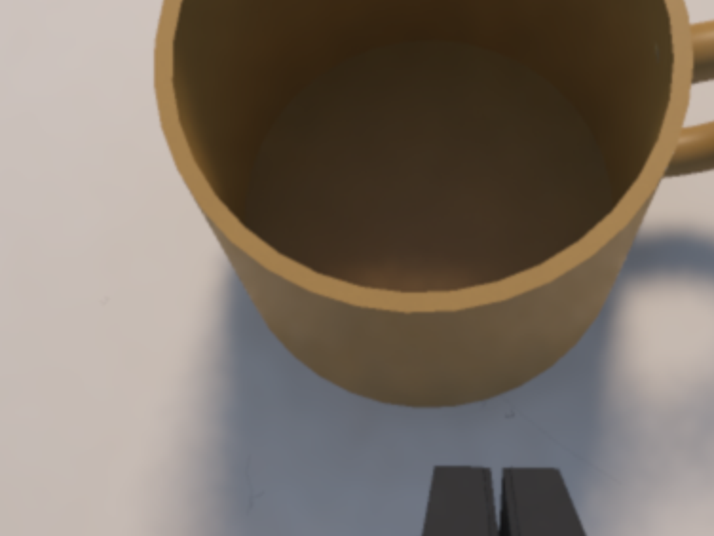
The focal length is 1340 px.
- Which is the closer of the two, point [206, 160] or point [308, 517]?
- Point [206, 160]
- More than 600 millimeters between the camera and the mug seen at [449, 97]?
- Nope
- What distance is point [0, 10] from the camera at? (in millimetres) Roughly is fine.
- ~314 millimeters
- distance from camera to point [122, 82]? (in millimetres) Roughly is fine.
- ~307 millimeters
- What's the distance between the mug seen at [449, 97] and point [206, 160]? (in millimetres) Roughly is fine.
- ~76 millimeters
- How far apart are point [221, 170] and point [333, 8] in real space, point to point? (in millimetres) Roughly is fine.
- ~43 millimeters
- how far away is point [297, 145] from the camera in this shot
(in millimetres) Roughly is fine.
- ~296 millimeters
- How far from the camera would you say point [333, 8] is? (in millimetres) Roughly is fine.
- ~275 millimeters
